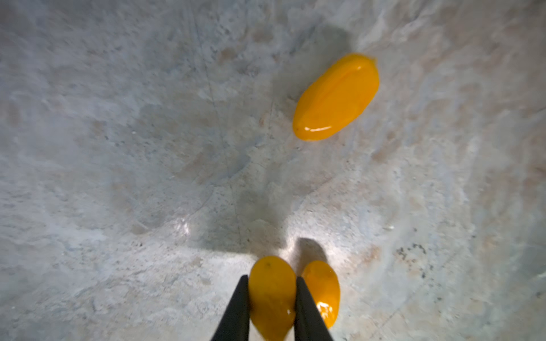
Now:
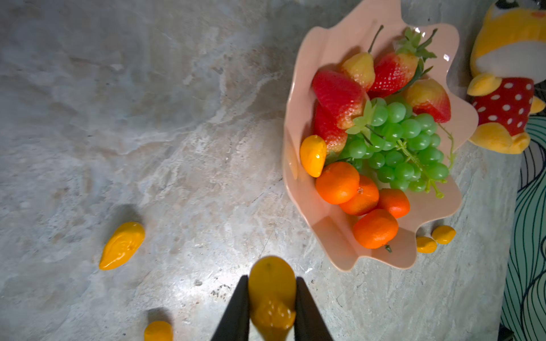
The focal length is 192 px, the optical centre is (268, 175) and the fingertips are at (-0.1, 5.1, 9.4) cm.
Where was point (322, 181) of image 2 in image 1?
out of view
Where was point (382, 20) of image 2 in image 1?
out of view
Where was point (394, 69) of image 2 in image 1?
out of view
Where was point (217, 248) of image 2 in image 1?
[439, 179]
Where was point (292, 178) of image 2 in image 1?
out of view
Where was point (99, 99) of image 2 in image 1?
out of view
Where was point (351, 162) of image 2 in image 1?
out of view
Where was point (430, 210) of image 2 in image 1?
out of view
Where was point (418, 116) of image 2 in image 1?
out of view
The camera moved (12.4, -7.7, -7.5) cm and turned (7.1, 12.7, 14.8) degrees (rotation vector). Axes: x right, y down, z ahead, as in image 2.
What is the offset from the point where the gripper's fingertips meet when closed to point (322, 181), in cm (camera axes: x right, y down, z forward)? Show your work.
In image 1: out of view, so can't triangulate
Depth ≈ 19.0 cm
Right of the camera = (x − centre x) × depth / focal length = (322 − 268) × 19.0 / 192 = 5.3 cm
Down from the camera = (y − centre y) × depth / focal length = (181 − 175) × 19.0 / 192 = 0.6 cm
From the fingertips = (right, down, depth) − fingertips = (5.3, 0.6, 19.0) − (-0.1, 5.1, 9.4) = (5.4, -4.5, 9.6) cm
Between the fingers? no
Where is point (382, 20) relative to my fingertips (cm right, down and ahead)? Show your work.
In image 1: out of view, so can't triangulate
Depth ≈ 17.5 cm
Right of the camera ≈ 10.4 cm
Down from the camera ≈ -13.3 cm
From the fingertips = (right, down, depth) − fingertips = (10.4, -13.3, 17.5) − (-0.1, 5.1, 9.4) = (10.5, -18.4, 8.1) cm
Between the fingers? no
